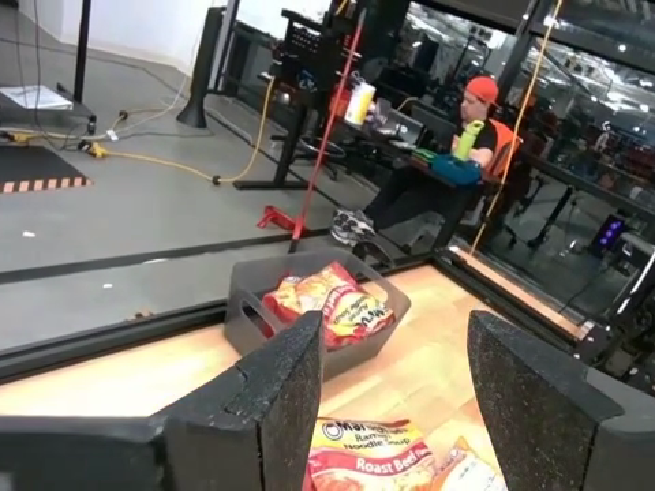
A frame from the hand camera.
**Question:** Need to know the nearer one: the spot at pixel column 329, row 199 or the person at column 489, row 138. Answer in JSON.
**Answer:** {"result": "person at column 489, row 138"}

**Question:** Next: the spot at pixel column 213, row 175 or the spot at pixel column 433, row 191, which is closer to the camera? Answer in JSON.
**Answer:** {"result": "spot at pixel column 433, row 191"}

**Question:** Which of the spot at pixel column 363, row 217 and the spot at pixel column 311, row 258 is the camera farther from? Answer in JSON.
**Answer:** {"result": "spot at pixel column 363, row 217"}

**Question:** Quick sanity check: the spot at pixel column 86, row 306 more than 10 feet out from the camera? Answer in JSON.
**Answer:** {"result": false}

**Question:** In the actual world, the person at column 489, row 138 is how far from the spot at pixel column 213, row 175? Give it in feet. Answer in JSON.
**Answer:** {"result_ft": 6.0}

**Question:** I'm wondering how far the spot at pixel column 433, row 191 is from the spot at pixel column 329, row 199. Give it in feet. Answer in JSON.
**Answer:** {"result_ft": 3.5}

